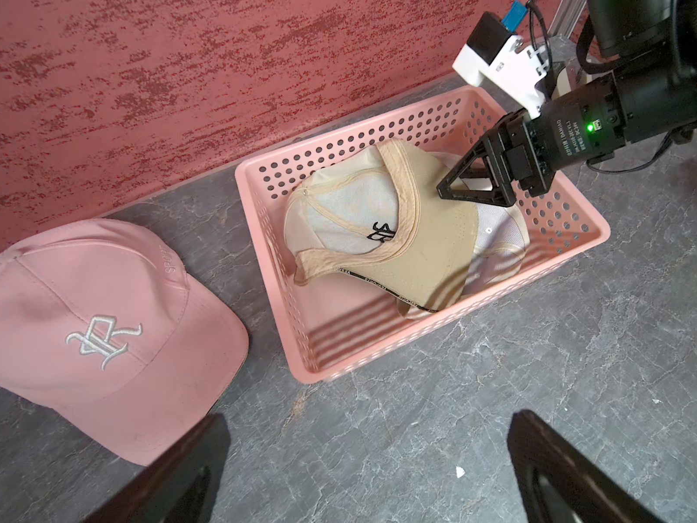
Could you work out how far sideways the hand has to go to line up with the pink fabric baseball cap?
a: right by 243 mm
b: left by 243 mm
b

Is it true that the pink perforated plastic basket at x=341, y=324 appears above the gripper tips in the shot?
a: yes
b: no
a

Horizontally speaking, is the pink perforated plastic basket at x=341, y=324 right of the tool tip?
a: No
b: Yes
a

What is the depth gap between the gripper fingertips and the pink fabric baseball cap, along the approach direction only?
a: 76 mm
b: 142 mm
b

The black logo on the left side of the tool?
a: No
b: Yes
a

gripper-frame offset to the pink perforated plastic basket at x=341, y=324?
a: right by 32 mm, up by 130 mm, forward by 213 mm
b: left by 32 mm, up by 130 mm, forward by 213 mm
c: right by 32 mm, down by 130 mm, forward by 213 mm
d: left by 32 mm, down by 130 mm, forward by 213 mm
d

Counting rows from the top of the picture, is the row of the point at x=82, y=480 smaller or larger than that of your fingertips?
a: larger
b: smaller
a

